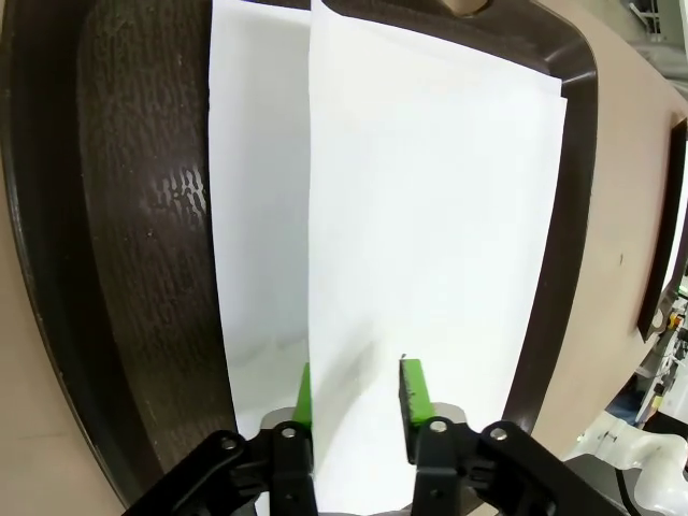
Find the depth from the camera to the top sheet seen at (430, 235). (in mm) 183 mm
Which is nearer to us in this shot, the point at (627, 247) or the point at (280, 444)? The point at (280, 444)
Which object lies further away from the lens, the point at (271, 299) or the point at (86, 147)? The point at (271, 299)
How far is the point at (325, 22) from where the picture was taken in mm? 127 mm
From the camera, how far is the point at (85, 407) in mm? 106 mm
